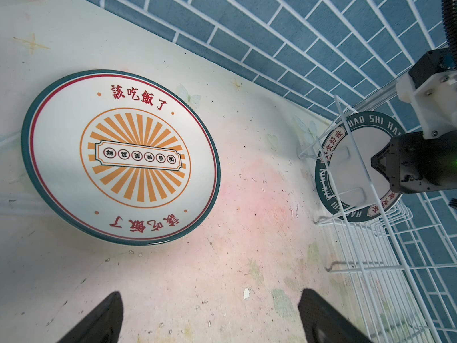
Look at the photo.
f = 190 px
Question: If the robot turns its camera a little to the left, does the sunburst plate seen at [122, 157] move toward the middle of the view?
a. no
b. yes
Answer: b. yes

Question: Pushed sideways the short way to the frame's border, which border does the round lettered plate seen at [343, 175] hit, left or right?
a. right
b. left
Answer: a. right

